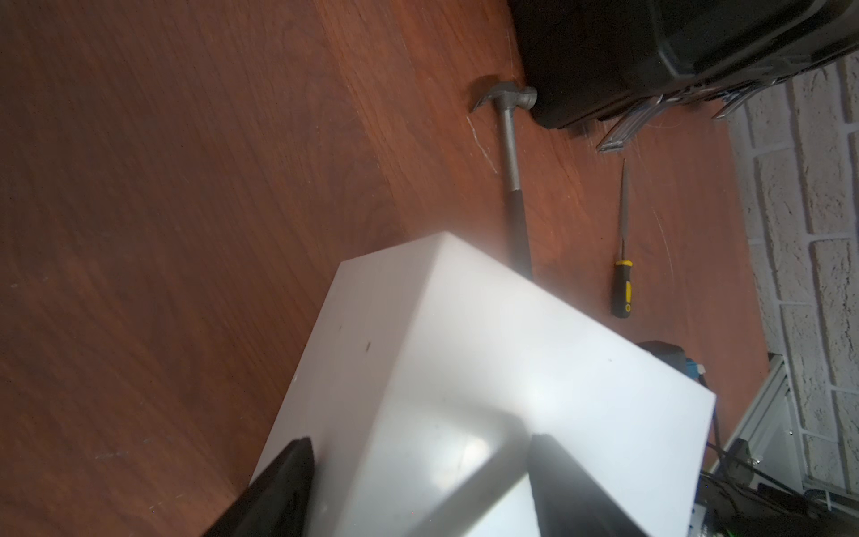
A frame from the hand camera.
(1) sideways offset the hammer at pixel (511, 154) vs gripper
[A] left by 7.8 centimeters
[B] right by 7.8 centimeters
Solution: [B] right by 7.8 centimeters
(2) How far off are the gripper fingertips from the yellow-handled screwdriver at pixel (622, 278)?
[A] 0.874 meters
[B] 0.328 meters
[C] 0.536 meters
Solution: [B] 0.328 meters
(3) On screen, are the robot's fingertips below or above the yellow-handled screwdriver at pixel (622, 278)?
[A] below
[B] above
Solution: [A] below
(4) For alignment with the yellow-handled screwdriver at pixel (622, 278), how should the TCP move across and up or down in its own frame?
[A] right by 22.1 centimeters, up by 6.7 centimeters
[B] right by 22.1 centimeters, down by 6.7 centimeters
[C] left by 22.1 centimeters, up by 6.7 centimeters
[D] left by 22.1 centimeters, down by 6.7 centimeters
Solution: [B] right by 22.1 centimeters, down by 6.7 centimeters
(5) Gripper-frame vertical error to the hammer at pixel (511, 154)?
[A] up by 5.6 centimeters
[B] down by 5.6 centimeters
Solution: [A] up by 5.6 centimeters
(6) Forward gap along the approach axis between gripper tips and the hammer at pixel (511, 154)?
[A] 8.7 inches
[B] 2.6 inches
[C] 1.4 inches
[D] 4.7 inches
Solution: [A] 8.7 inches
